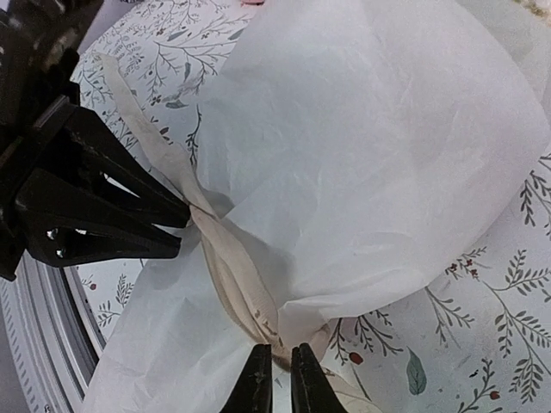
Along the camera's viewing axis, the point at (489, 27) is 8.5 cm out.
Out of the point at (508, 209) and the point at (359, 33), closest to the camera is the point at (359, 33).
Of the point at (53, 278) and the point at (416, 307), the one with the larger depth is the point at (53, 278).
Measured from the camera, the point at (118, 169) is 12.4 cm away.
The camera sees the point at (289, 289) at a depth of 12.4 cm.
